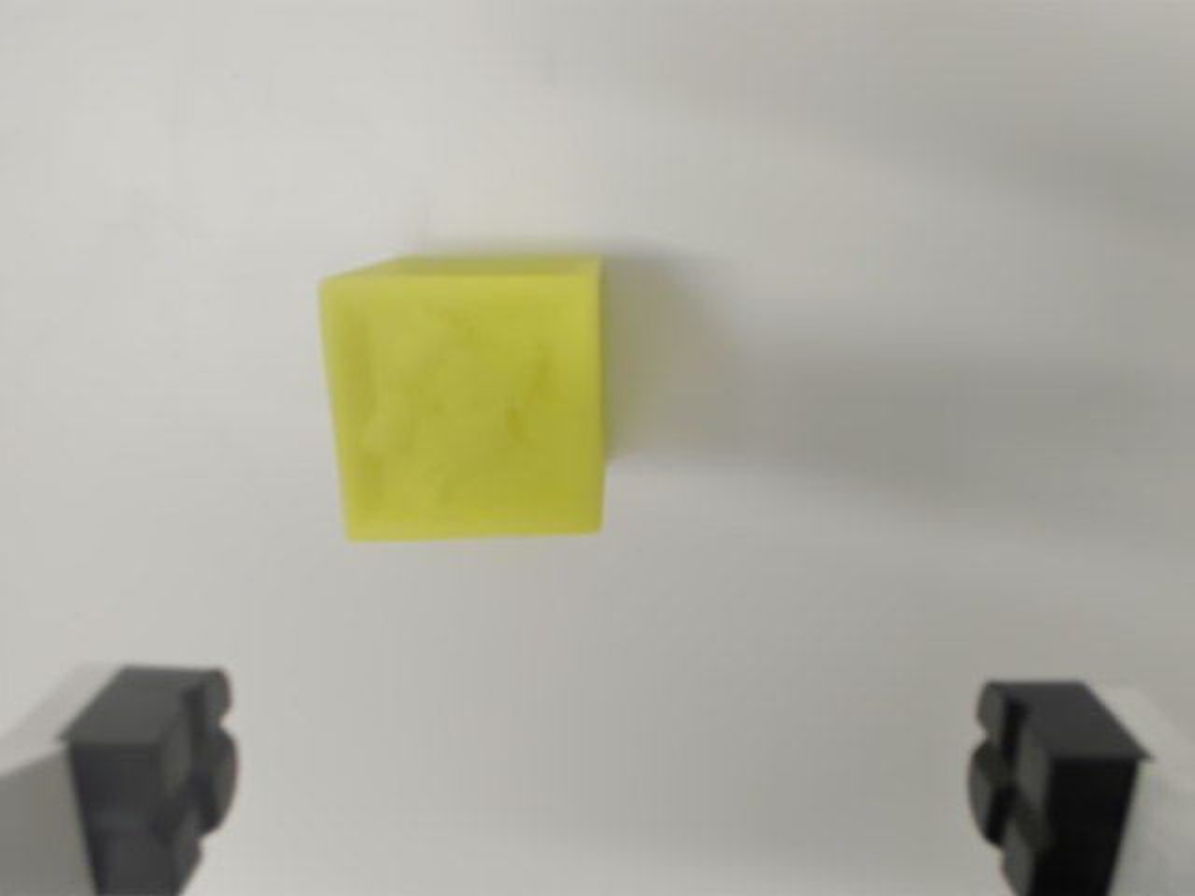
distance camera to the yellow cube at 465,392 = 19.1 centimeters.
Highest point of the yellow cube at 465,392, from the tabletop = 5.3 centimeters.
